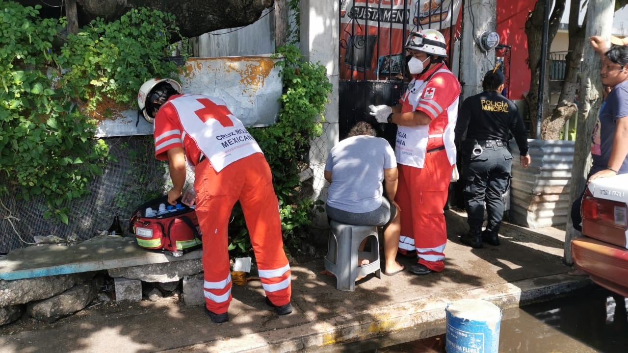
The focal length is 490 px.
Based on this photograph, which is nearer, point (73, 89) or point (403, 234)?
point (73, 89)

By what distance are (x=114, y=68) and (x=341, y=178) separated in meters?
2.14

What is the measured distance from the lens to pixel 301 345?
3551 millimetres

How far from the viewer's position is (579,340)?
3.70 metres

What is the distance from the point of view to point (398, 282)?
453cm

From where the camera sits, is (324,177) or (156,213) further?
(324,177)

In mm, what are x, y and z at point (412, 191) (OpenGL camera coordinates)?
(951, -145, -4715)

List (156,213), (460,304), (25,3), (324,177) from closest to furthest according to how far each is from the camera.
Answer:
1. (460,304)
2. (156,213)
3. (324,177)
4. (25,3)

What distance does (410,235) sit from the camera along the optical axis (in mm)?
5062

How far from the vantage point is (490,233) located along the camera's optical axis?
18.0ft

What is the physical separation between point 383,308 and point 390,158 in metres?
1.33

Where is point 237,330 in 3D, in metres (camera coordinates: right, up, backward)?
(-0.57, -1.16, -3.65)

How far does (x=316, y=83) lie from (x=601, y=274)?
2.93 m

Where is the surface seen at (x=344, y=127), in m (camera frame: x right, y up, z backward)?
(0.35, 0.56, -5.55)

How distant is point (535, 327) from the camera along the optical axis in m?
3.92

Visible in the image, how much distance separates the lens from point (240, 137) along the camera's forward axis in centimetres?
372

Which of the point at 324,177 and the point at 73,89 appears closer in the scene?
the point at 73,89

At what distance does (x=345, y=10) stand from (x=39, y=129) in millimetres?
4467

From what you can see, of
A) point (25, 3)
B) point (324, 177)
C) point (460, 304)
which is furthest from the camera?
point (25, 3)

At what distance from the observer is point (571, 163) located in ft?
19.7

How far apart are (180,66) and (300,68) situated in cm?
117

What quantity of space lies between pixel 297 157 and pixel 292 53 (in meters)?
1.04

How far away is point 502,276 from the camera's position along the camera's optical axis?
4.64 meters
